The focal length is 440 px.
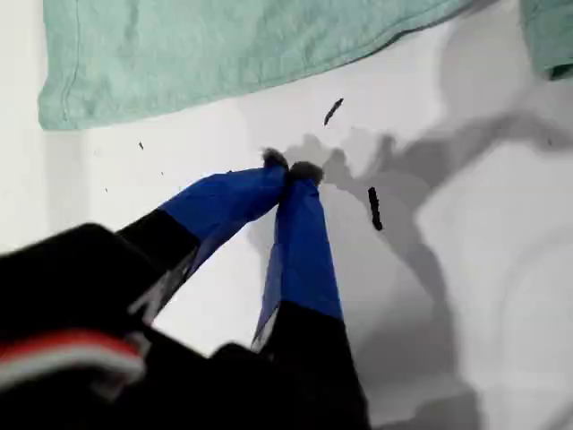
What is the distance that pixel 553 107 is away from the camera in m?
0.133

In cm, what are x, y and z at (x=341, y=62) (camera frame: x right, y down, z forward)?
(2.2, -5.7, 16.5)

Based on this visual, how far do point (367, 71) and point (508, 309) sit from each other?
0.320 feet

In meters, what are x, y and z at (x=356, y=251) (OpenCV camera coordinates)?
(0.030, 0.015, 0.178)

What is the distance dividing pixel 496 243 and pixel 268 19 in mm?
122

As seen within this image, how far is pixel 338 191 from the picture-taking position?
0.580 feet

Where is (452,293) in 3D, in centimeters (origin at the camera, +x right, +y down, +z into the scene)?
(6.2, 2.9, 16.2)

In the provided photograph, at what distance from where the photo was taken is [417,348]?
17.4cm

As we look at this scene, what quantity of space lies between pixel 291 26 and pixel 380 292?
0.365 ft

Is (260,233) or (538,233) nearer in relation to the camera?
(538,233)

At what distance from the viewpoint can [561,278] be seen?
0.464 feet

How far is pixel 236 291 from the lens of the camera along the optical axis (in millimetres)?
224

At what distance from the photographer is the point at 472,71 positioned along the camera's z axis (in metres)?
0.143

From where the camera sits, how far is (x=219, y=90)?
0.198 m

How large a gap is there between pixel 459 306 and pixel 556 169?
5.7 cm

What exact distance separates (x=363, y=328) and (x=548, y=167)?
3.62 inches

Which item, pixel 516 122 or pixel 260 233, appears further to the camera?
pixel 260 233

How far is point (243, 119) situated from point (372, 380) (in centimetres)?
12.6

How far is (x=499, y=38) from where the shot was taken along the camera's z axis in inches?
5.40

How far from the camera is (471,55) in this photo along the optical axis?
142 mm
